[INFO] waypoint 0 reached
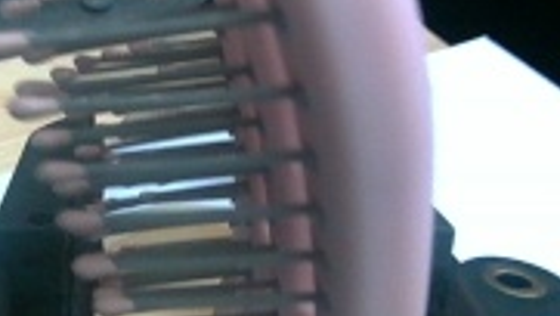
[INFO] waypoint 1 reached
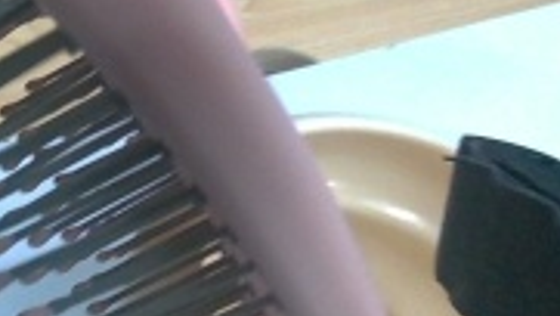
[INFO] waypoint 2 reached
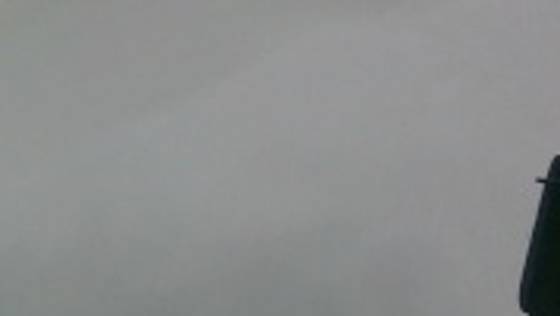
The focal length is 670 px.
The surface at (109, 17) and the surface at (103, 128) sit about 5.2 cm from each other.
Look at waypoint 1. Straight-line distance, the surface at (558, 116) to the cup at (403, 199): 21.3 cm.
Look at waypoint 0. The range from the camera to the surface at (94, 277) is 7.7 cm.
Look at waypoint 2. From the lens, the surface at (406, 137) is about 20.7 cm away.
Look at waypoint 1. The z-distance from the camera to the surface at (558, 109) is 35.2 cm.
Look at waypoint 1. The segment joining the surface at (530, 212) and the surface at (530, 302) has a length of 1.1 cm.
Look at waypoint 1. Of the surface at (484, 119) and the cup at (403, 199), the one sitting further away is the surface at (484, 119).
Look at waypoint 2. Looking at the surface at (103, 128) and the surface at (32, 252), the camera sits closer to the surface at (32, 252).
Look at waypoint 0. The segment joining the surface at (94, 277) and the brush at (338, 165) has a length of 3.3 cm.
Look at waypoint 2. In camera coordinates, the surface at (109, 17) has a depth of 22.7 cm.
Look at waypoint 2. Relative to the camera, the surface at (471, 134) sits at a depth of 21.1 cm.
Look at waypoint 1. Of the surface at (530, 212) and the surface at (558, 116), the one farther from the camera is the surface at (558, 116).
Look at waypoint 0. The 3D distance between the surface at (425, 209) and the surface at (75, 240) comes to 3.9 cm.
